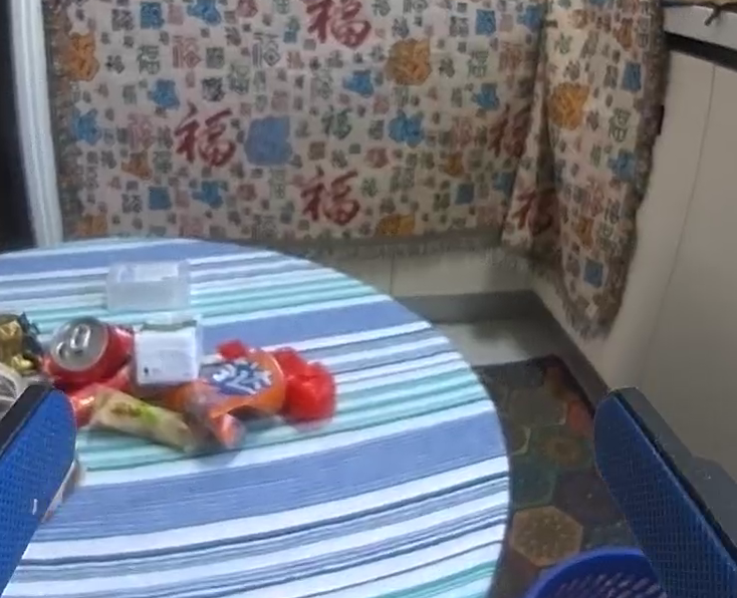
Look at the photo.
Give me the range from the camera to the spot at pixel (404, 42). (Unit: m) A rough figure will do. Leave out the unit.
1.04

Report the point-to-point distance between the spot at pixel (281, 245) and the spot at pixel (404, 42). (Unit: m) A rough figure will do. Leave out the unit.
0.46

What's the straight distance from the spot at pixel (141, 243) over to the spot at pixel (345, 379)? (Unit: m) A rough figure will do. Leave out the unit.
0.35

